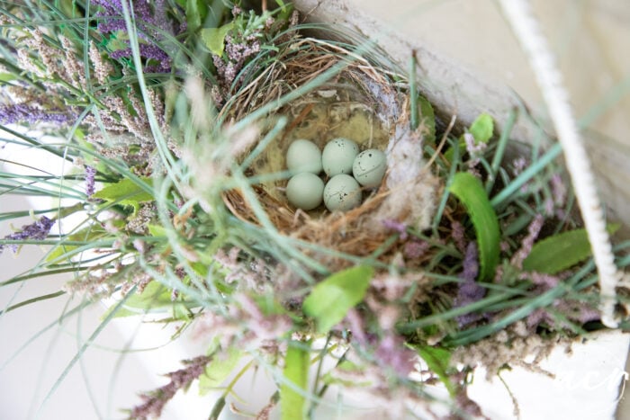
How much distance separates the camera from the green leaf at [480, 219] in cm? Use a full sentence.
Looking through the camera, the green leaf at [480, 219] is about 26.1 centimeters away.

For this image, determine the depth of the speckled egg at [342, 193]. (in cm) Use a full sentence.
The picture puts the speckled egg at [342, 193] at a depth of 34.1 centimeters.

